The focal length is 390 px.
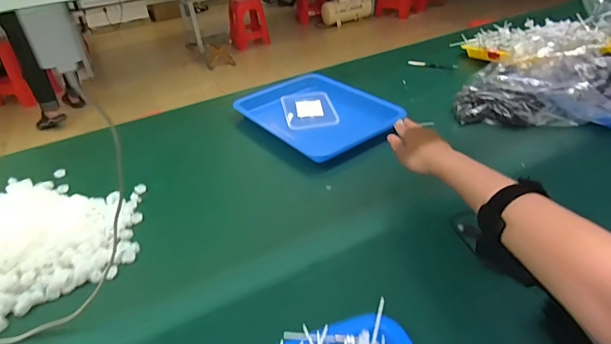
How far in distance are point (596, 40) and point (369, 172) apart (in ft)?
2.586

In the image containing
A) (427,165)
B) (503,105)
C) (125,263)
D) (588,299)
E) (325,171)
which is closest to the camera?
(588,299)

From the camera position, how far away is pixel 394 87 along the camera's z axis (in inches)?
40.89

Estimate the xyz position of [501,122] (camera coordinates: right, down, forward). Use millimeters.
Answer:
(406, -103, 835)

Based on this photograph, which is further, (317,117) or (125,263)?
(317,117)

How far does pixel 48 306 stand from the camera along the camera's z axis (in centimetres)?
50.4

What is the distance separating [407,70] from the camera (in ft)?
3.523

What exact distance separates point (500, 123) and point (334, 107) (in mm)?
354

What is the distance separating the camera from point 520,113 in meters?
0.817

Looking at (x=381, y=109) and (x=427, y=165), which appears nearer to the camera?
(x=427, y=165)

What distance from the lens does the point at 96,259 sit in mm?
547

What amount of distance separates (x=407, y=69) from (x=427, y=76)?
0.197 feet

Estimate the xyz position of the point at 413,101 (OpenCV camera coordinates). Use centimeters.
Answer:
(25.9, -17.0, 95.3)

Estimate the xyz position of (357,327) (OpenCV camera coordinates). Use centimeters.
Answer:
(5.6, 16.8, 42.5)

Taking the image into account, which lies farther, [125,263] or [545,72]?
[545,72]

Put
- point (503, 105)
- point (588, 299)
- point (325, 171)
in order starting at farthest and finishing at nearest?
point (503, 105)
point (325, 171)
point (588, 299)

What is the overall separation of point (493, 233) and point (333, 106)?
0.595m

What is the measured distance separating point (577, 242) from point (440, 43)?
3.067 feet

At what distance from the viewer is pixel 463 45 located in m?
1.151

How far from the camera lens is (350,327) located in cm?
42.4

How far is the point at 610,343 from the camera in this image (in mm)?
285

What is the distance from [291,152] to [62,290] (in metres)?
0.460

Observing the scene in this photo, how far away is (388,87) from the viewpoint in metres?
1.049
